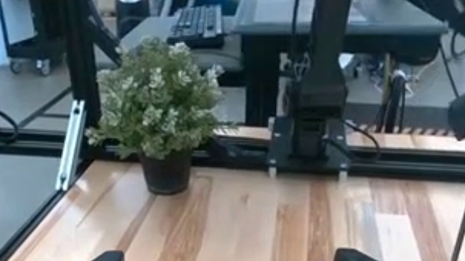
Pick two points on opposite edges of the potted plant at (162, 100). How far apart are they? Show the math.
Physical size ≈ 15.8 cm
Endpoints: (125, 155), (193, 58)
Size in the image = sqrt((193 - 125)^2 + (155 - 58)^2) = 118 px
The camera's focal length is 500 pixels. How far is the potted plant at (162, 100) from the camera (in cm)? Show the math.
Distance = focal length * physical size / size in the image = 500 * 15.8 / 118 = 66.9 cm
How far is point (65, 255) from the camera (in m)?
0.63
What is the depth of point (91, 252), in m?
0.64
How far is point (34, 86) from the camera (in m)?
4.08
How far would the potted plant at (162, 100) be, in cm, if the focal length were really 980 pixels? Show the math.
Distance = focal length * physical size / size in the image = 980 * 15.8 / 118 = 131.2 cm
